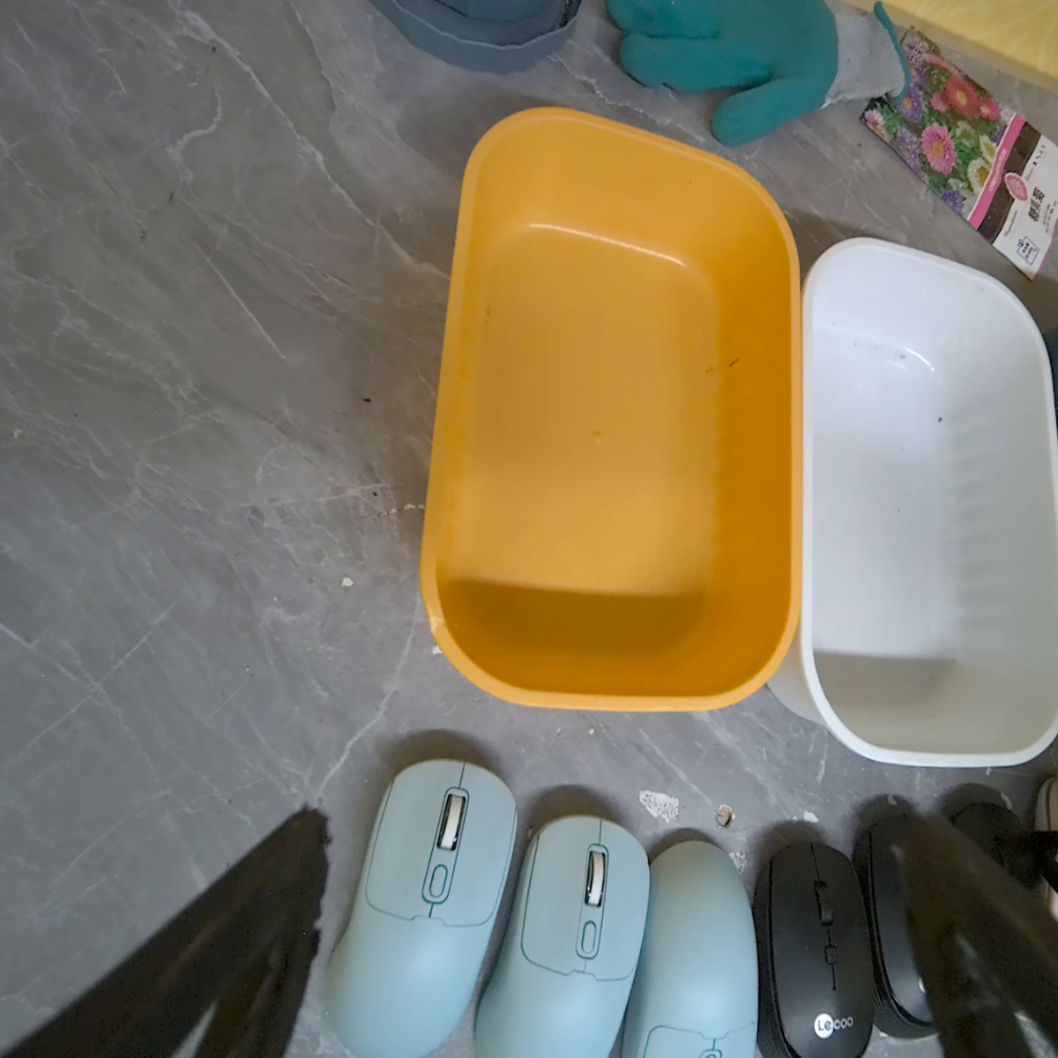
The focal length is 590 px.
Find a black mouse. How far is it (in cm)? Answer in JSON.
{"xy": [809, 909], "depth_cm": 28.2}
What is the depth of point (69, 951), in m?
0.220
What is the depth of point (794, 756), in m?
0.320
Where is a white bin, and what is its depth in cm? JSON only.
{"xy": [927, 663], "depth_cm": 35.2}
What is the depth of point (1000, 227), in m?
0.436
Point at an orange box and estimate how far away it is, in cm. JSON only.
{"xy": [610, 563], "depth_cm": 30.4}
